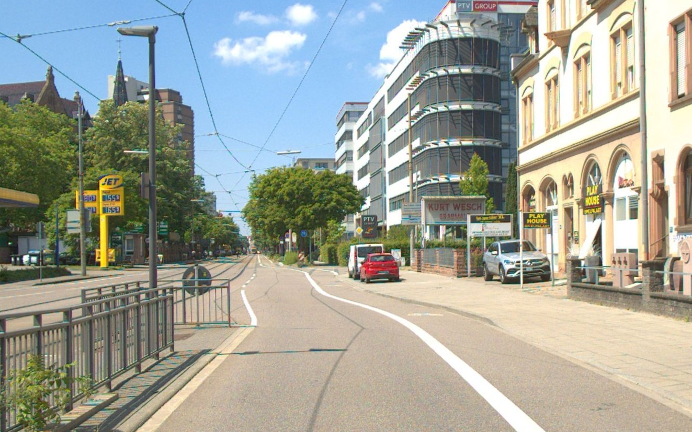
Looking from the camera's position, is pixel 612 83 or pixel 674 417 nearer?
pixel 674 417

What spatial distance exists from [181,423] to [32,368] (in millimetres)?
1401

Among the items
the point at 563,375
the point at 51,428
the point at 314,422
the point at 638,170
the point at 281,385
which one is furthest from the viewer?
the point at 638,170

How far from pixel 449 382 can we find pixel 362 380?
1.02 m

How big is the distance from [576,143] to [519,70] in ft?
30.9

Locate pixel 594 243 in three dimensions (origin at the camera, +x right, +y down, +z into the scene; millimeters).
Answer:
(9040, 943, 30536)

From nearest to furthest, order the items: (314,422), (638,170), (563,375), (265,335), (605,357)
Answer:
(314,422)
(563,375)
(605,357)
(265,335)
(638,170)

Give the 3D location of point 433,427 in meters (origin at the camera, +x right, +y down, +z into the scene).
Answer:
(0.76, 1.74, 7.22)

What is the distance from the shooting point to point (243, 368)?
1087 cm

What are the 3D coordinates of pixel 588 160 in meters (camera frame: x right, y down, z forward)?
(8.80, -1.91, 30.50)

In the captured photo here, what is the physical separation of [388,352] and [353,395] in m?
3.85

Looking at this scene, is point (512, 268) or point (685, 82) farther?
point (512, 268)

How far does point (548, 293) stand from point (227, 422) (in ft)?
63.1

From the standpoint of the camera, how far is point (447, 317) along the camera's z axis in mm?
19735

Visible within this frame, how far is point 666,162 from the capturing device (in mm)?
23755

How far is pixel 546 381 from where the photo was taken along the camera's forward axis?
385 inches

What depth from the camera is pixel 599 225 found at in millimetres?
30467

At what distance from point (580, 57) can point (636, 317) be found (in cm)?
1666

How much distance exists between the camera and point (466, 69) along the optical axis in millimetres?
76147

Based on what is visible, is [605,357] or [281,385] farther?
[605,357]

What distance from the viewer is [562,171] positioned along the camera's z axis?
3368cm

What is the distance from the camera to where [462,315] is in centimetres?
2091

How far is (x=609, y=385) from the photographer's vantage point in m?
9.57
